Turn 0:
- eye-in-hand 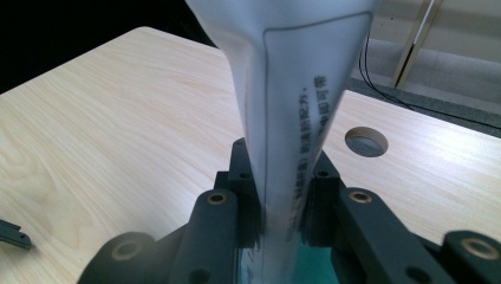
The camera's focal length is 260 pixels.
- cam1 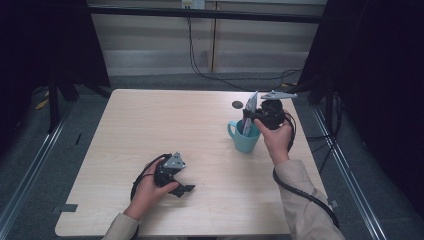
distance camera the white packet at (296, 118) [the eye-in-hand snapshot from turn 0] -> 5.7 cm
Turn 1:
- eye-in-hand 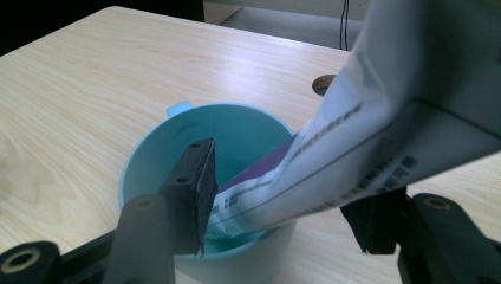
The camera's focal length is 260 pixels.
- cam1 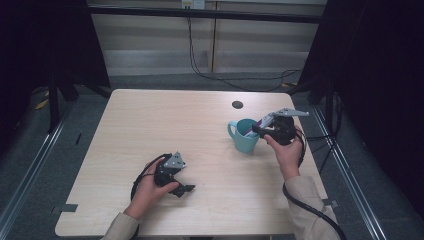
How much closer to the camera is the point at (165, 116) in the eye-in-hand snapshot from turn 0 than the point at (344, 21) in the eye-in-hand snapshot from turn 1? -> 92.3 cm
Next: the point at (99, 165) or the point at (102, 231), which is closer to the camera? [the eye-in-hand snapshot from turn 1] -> The point at (102, 231)
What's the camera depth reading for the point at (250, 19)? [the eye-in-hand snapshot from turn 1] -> 172.5 cm
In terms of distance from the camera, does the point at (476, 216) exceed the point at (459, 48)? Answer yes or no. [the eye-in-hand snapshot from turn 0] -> No
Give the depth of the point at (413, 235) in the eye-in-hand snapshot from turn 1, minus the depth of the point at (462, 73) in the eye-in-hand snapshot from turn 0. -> -112.4 cm
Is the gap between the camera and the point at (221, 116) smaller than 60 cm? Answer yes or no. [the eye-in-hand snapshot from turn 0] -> Yes
